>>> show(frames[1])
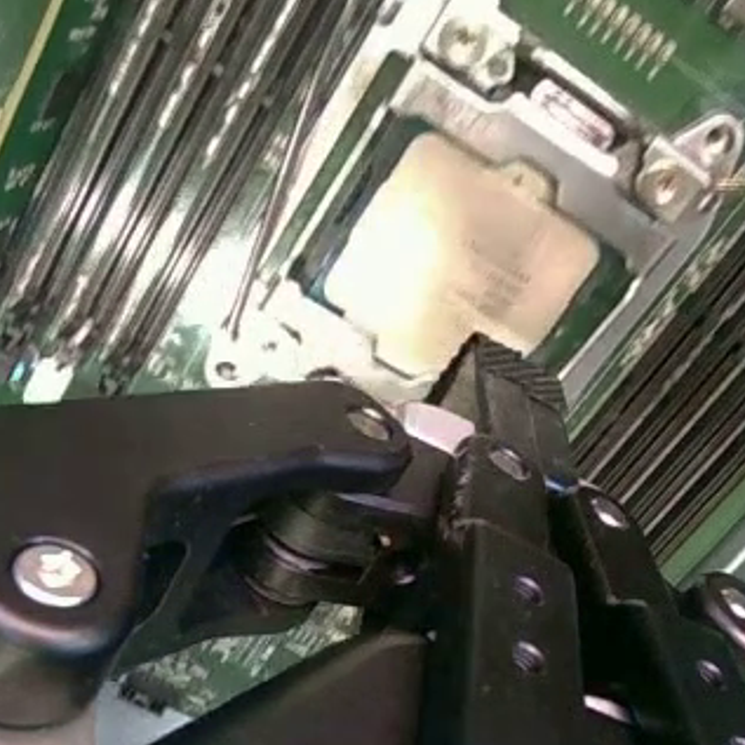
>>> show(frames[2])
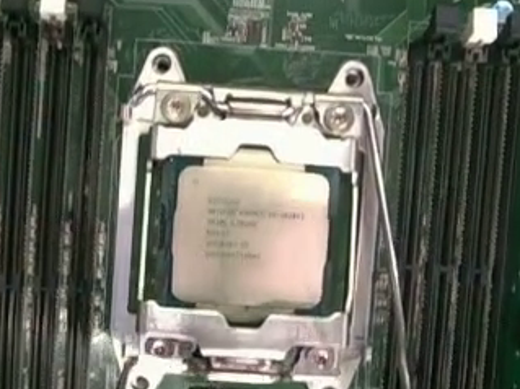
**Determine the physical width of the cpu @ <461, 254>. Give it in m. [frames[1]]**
approximately 0.044 metres

